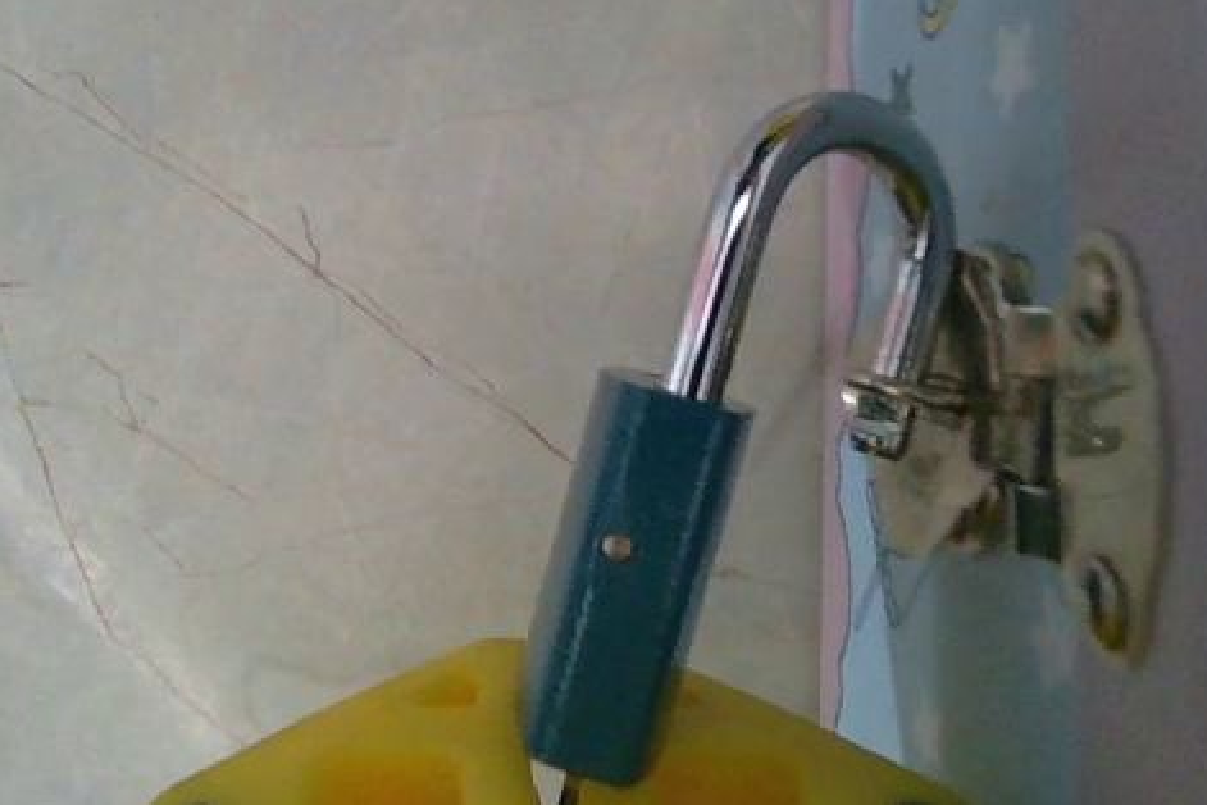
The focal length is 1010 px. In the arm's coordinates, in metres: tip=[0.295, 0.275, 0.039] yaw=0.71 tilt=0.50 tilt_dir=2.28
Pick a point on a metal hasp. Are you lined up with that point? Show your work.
Metal hasp: at (1036, 439)
Where the gripper would land: (551, 626)
Error right in the picture ≈ 0.033 m
Error up in the picture ≈ 0.026 m
Picture right, in the arm's axes = (cos(yaw), sin(yaw)) = (cos(0.71), sin(0.71)) = (0.758, 0.652)
Picture up, in the arm's axes = (-sin(yaw), cos(yaw)) = (-0.652, 0.758)
Move = error right × picture right + error up × picture up = 0.033 × (0.758, 0.652) + 0.026 × (-0.652, 0.758) = (0.008, 0.041) m
Goal = tip + move = (0.295, 0.275) + (0.008, 0.041) = (0.303, 0.316) m
Length of the move = √(0.008² + 0.041²) = 0.042 m
Lined up (within 0.02 m)? 0.042 ≥ 0.02, so no
